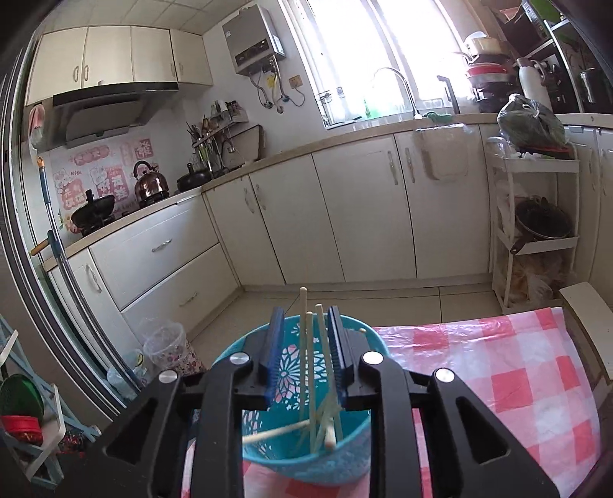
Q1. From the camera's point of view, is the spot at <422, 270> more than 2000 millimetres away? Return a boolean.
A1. False

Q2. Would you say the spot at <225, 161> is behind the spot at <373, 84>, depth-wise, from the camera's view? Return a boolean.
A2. True

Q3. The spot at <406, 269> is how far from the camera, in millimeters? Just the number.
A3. 1055

